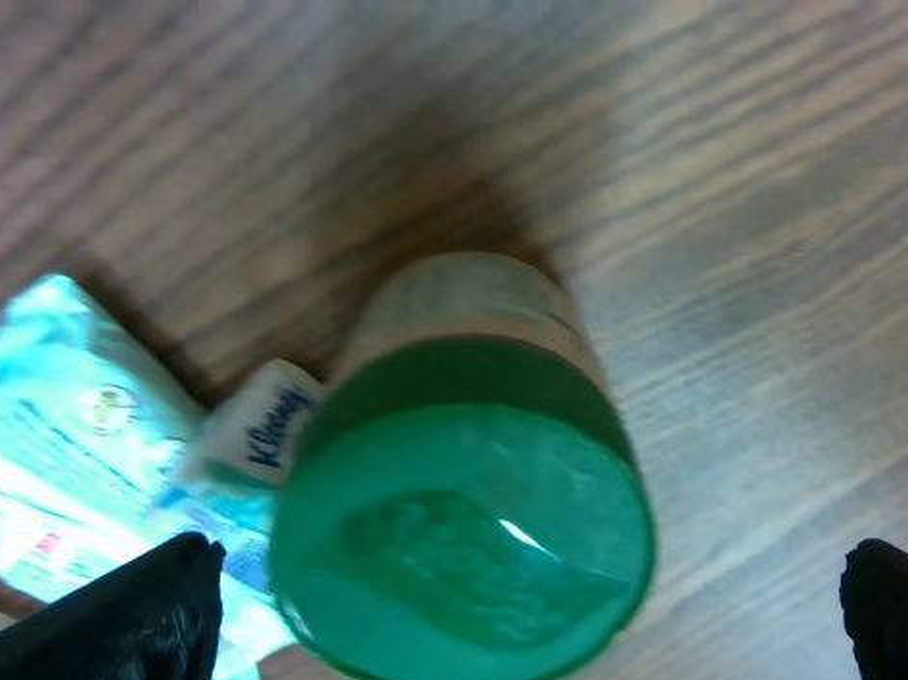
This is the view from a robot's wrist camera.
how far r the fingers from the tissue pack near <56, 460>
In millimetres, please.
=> 131 millimeters
